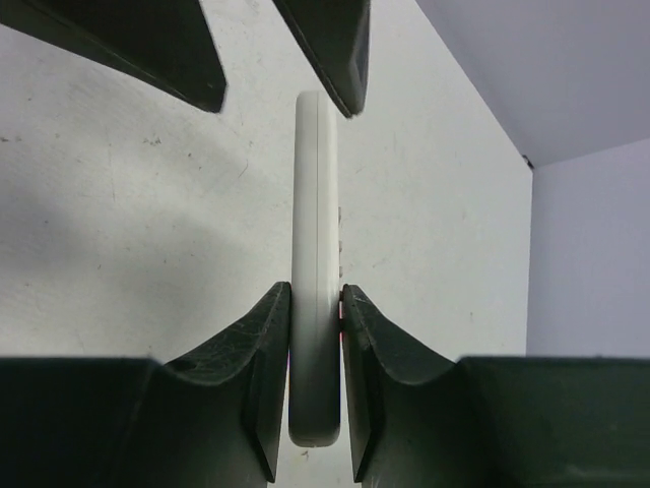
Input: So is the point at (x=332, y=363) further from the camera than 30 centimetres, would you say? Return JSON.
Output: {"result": false}
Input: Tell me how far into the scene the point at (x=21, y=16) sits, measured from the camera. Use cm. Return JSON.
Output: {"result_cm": 8.5}
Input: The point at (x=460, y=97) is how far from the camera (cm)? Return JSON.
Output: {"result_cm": 62.6}
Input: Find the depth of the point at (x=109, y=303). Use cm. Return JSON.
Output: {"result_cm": 23.8}
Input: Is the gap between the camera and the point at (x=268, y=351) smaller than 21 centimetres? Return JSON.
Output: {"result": true}
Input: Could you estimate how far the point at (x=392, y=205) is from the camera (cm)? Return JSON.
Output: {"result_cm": 45.2}
